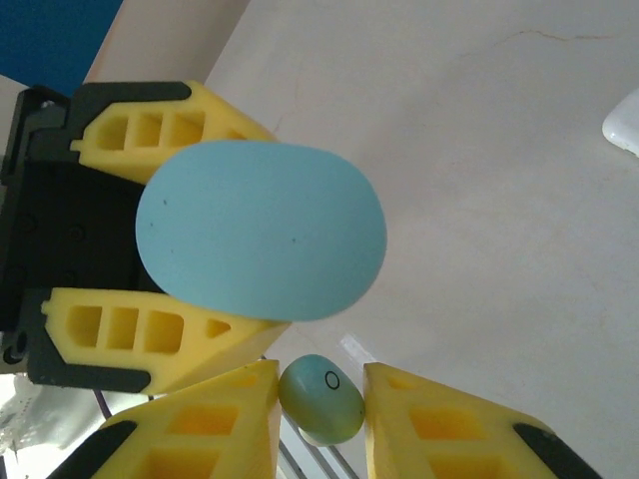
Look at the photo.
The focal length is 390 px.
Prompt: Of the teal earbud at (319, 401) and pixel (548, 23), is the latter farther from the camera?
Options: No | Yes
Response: Yes

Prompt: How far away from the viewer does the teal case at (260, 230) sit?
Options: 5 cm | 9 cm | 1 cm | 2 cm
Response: 9 cm

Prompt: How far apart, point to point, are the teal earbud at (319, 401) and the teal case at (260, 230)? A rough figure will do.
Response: 4 cm

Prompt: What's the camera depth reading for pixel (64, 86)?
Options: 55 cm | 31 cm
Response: 55 cm

